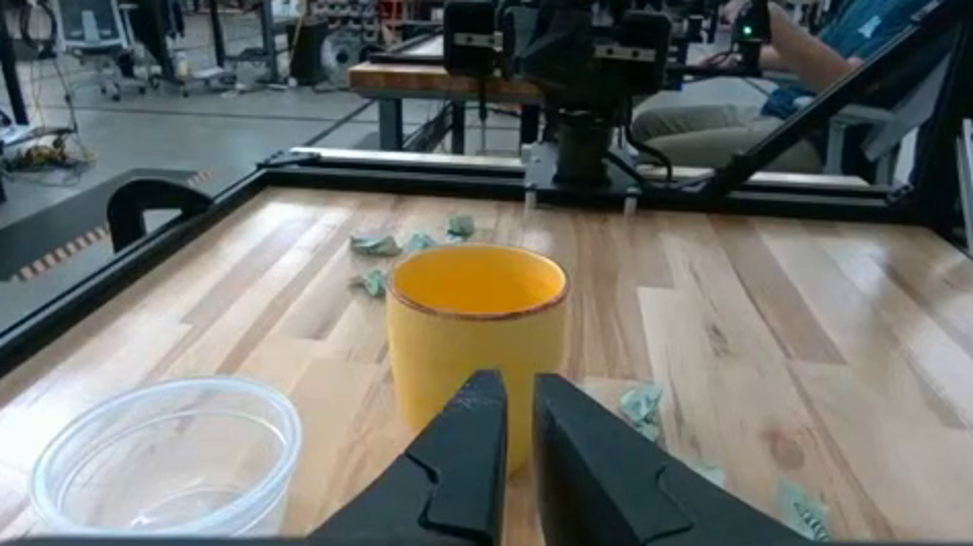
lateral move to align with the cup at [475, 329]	left: 0.7 cm
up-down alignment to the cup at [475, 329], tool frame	down: 5.3 cm
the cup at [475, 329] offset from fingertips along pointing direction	15.9 cm
